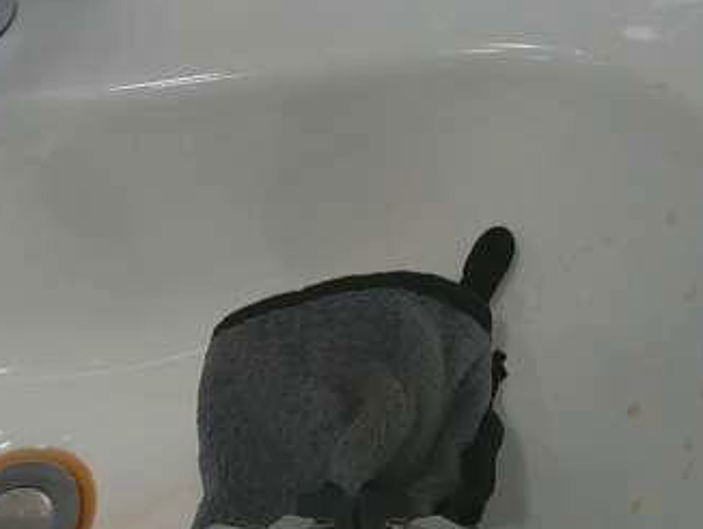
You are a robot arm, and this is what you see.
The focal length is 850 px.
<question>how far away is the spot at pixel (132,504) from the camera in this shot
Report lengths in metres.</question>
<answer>Approximately 0.317 meters.</answer>
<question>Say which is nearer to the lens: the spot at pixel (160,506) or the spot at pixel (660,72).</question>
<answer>Looks like the spot at pixel (660,72).</answer>
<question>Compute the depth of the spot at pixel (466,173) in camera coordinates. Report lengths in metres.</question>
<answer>About 0.279 meters from the camera.</answer>
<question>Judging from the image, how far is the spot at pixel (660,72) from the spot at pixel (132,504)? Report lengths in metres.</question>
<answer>I get 0.237 meters.</answer>
